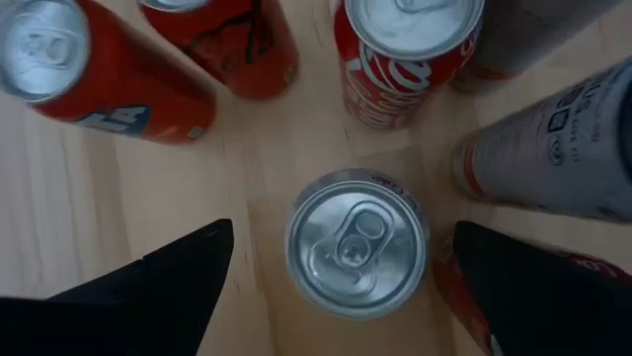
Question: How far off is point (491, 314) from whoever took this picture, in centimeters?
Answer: 8.7cm

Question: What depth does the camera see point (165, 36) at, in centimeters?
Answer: 15.1cm

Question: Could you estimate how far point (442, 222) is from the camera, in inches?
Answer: 9.3in

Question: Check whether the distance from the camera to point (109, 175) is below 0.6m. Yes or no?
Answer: yes

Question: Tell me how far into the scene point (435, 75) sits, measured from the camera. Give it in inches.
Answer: 5.2in

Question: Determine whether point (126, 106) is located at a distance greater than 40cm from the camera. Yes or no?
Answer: no

